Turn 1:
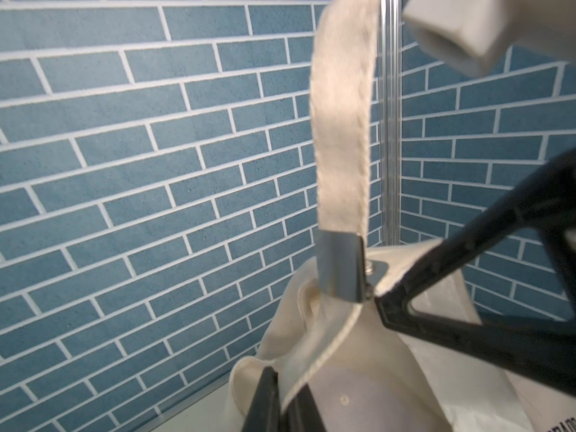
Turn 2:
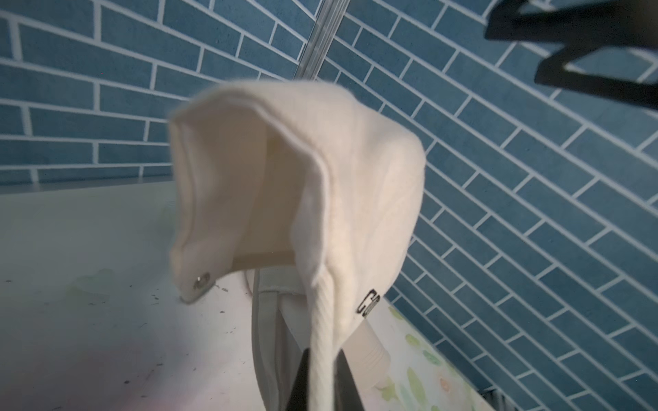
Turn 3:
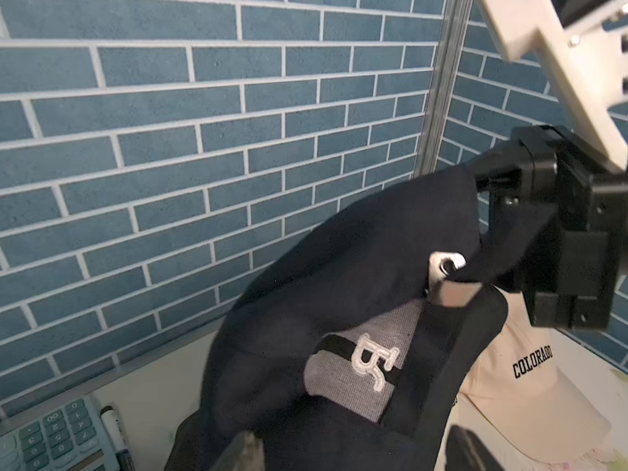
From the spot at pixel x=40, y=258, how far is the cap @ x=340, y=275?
39.7 centimetres.
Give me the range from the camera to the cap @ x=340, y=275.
16.9 centimetres.
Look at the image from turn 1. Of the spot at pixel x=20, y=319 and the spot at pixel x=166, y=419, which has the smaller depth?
The spot at pixel x=20, y=319.
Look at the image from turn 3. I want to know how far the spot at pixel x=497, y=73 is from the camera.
62.7 centimetres.
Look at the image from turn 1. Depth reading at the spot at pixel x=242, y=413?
10.1 centimetres.
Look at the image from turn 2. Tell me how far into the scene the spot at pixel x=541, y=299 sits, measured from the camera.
41.7 centimetres.
